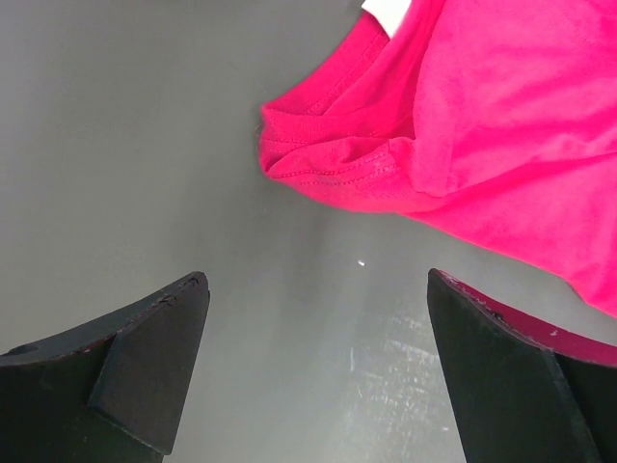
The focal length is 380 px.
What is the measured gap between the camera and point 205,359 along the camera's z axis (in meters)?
0.23

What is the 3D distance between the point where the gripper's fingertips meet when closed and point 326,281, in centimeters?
8.7

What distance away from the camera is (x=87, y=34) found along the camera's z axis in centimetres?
22.5

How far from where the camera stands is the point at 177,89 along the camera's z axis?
0.23 metres

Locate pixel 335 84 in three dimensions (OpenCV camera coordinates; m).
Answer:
(0.013, -0.091, 0.231)

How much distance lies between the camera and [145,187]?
22.7cm

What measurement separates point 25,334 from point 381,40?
278 mm

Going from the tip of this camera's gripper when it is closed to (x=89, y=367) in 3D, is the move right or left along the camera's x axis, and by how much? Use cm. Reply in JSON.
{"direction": "left", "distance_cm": 4.5}

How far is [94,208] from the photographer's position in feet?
0.74

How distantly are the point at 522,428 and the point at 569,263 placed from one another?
7.53 inches

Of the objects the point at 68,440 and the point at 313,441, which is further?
the point at 313,441

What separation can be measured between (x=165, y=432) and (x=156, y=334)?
0.101 feet

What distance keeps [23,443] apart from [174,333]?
5.5 centimetres

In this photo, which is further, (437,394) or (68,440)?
(437,394)

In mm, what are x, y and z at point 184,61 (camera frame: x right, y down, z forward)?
(-79, -105, 229)

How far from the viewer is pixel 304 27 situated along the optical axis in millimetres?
234

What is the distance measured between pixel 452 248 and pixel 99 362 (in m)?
0.21

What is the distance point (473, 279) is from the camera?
0.794 ft

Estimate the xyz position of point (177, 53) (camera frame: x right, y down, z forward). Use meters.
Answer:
(-0.083, -0.109, 0.229)

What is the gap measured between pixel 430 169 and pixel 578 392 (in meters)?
0.15

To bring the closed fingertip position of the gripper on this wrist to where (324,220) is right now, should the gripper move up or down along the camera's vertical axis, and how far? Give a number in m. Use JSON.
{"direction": "up", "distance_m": 0.026}

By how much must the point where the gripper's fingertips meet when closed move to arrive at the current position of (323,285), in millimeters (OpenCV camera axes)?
(5, 14, 86)

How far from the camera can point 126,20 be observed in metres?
0.23

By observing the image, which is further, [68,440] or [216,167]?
[216,167]

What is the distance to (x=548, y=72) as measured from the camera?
24.2 centimetres
